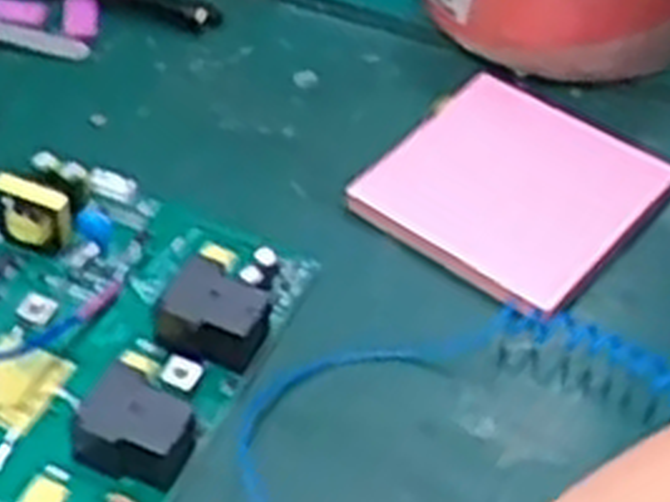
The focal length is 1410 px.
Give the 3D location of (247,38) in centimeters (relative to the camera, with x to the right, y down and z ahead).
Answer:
(-3.6, -8.6, 57.5)

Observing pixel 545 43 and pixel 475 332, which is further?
pixel 545 43

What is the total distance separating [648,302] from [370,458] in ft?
0.378

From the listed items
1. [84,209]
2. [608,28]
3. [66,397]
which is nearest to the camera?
[66,397]

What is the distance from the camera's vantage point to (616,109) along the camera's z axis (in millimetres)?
538

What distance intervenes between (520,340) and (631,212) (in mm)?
78

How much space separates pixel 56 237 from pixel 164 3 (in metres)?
0.140

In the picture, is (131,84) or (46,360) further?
(131,84)

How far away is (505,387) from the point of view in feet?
1.495

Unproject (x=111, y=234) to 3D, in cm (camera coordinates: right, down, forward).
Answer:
(-7.7, -0.6, 48.1)

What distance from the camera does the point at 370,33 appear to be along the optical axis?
0.569 meters

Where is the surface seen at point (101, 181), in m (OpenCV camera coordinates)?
(-0.082, -0.024, 0.492)

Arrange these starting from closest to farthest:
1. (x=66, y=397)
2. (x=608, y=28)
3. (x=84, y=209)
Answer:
(x=66, y=397)
(x=84, y=209)
(x=608, y=28)

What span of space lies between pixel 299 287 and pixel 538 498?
10.8 centimetres

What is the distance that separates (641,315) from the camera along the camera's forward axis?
470 mm

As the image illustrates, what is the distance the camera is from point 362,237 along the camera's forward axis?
494 millimetres

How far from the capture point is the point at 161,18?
56.9 cm

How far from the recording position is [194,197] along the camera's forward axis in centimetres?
50.2

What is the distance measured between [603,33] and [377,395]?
179 millimetres

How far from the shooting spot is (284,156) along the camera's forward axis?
519 millimetres

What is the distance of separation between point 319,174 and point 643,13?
0.445ft

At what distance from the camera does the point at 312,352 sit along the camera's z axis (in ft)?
1.486

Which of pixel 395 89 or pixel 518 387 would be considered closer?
pixel 518 387
